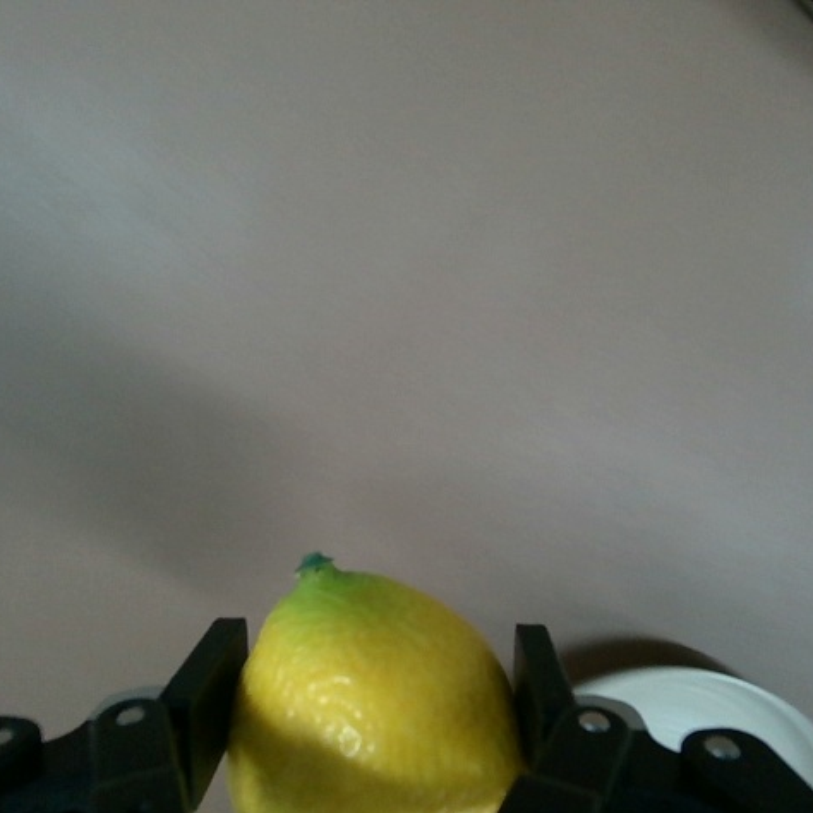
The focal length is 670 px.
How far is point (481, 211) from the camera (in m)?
0.298
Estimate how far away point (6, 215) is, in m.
0.274
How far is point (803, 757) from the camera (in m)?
0.324
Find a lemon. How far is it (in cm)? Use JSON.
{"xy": [373, 704], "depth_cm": 11.6}
